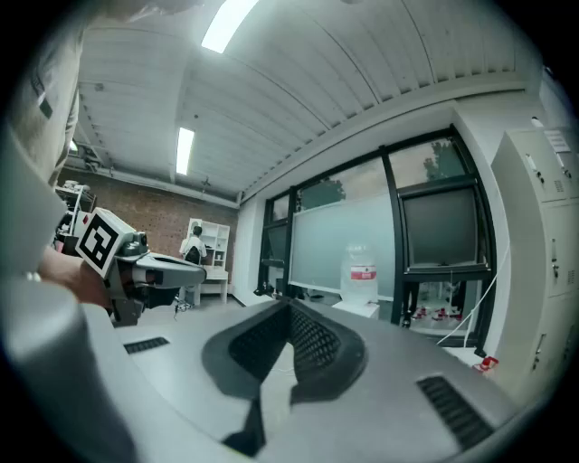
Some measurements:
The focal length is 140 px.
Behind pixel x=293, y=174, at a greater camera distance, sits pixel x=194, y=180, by 0.58 m.
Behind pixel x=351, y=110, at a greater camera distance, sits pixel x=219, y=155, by 0.85 m.
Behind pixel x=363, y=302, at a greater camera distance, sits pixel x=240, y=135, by 0.87 m.
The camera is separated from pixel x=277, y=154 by 2.14 m.
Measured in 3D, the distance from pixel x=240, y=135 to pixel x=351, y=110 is 1.56 m.
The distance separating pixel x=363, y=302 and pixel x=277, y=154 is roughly 2.37 m.
